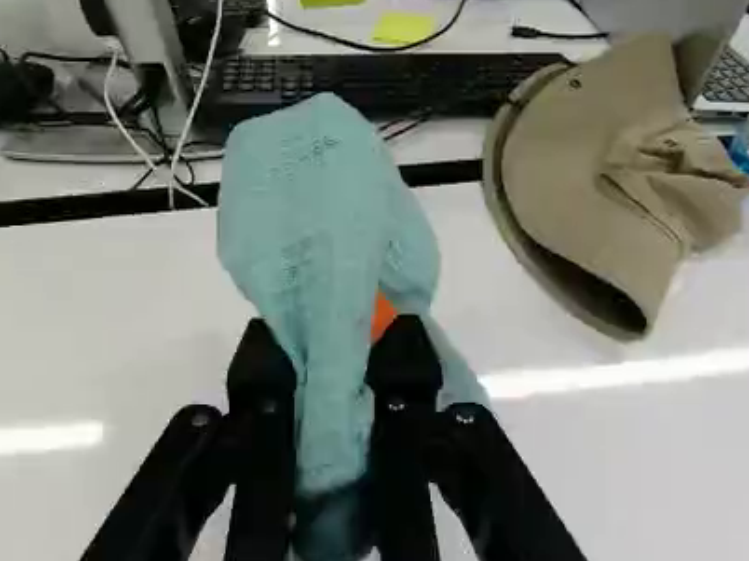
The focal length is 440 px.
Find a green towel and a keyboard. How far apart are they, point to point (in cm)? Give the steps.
Green towel: at (325, 230), depth ≈ 12.6 cm
Keyboard: at (449, 84), depth ≈ 47.1 cm
Offset in the image plane ≈ 19.9 cm
Depth offset = 47.1 − 12.6 = 34.5 cm
Total distance = √(offset in the image plane² + depth offset²) = √(19.9² + 34.5²) = 39.8 cm
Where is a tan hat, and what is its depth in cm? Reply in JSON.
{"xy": [606, 183], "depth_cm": 37.5}
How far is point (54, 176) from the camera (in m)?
0.415
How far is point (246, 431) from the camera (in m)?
0.119
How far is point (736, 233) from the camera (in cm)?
37.4
